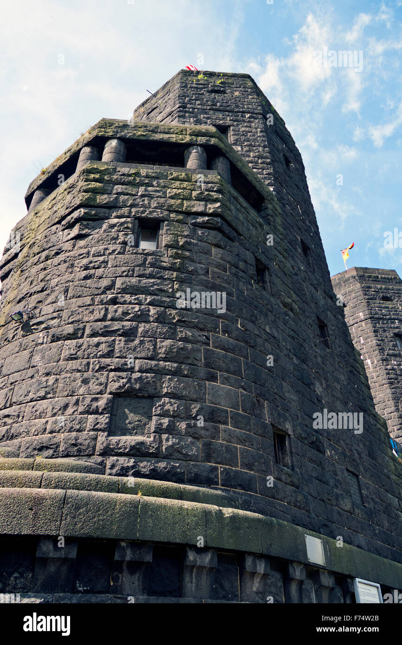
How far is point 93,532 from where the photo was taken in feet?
12.6

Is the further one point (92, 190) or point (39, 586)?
point (92, 190)

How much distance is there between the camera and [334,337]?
1075cm

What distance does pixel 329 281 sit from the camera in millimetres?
12016

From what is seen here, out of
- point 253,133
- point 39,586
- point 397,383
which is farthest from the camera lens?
point 397,383

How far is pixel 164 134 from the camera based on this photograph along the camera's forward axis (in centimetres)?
745

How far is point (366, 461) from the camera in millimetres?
9836

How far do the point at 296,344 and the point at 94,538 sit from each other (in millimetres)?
5127

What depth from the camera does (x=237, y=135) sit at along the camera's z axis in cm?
1123

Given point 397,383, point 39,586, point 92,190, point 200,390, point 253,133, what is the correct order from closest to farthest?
point 39,586, point 200,390, point 92,190, point 253,133, point 397,383

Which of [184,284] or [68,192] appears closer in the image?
[184,284]

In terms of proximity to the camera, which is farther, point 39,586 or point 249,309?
point 249,309

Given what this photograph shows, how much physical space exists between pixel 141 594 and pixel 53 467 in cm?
131

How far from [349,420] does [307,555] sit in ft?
15.7

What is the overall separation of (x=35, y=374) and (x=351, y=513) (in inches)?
229

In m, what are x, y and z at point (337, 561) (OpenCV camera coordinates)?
(1.71, 2.99, 5.99)

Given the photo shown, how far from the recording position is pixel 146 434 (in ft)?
16.0

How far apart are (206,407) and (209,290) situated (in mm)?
1614

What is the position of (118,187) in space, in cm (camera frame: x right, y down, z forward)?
(-115, -188, 665)

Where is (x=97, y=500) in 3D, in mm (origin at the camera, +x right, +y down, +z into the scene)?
(-853, 1470, 3945)

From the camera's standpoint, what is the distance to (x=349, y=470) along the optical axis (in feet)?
28.9

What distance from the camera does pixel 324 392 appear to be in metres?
8.79

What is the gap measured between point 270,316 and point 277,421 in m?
1.71
